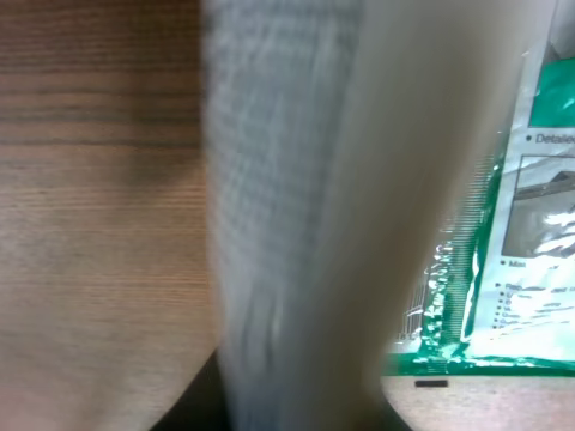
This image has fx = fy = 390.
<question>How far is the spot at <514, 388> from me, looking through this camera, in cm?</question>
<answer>21 centimeters.</answer>
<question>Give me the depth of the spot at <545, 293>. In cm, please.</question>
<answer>15 centimeters.</answer>
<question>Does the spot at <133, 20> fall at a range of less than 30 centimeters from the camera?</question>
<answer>Yes.</answer>
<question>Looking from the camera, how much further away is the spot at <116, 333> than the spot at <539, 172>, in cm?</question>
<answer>9 centimeters.</answer>
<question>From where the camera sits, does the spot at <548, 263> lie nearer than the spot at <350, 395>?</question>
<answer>No.</answer>
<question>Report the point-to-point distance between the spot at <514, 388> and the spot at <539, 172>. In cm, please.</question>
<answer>14 centimeters.</answer>
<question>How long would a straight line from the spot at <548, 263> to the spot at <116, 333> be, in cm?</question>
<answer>21 centimeters.</answer>
